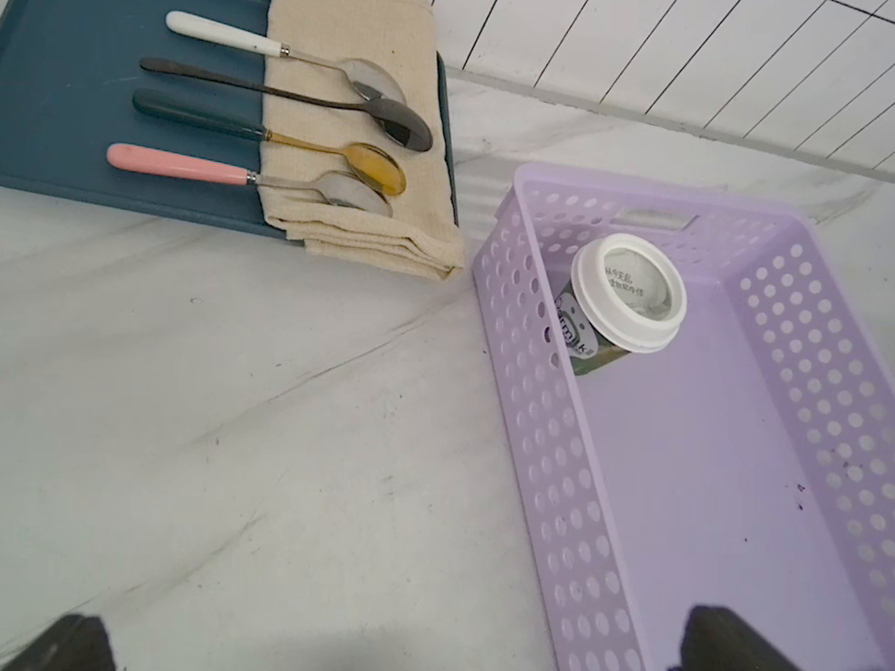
Tell me which way, left or right, the TCP should go for the basket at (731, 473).
=> right
How far must I push the gripper forward so the fingertips line up with the dark blue tray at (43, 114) (inches)? Just the number.
=> 12.5
Work out how far left or right the dark blue tray is from the claw. Report lengths in inches. Just the number. Count right as positive.
=> -8.0
What distance along the pointing axis separates the jaws from the basket (inches)? Just the number.
=> 10.1
